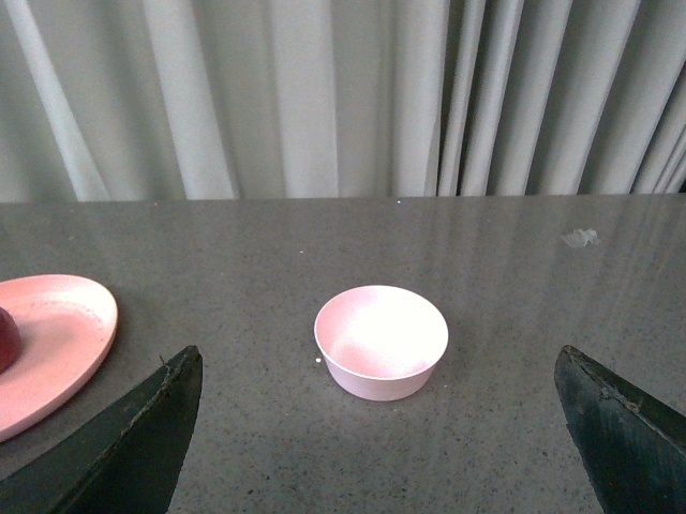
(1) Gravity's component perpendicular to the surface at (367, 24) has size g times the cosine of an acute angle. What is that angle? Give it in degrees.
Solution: 88°
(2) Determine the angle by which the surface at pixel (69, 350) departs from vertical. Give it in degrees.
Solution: 89°
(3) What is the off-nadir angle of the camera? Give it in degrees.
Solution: 58°
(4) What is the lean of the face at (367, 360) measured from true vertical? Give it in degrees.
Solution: 87°
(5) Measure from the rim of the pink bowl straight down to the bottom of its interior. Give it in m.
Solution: 0.045 m
